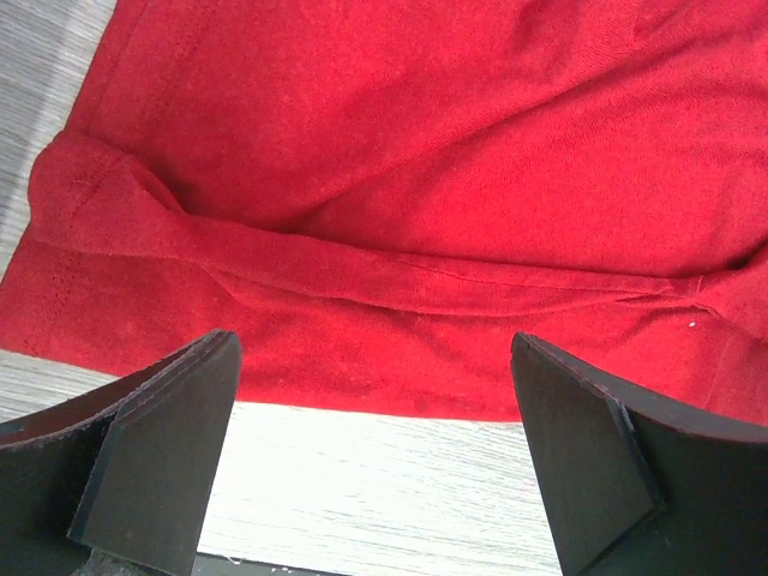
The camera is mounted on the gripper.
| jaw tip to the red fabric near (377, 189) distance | 12.1 centimeters. |
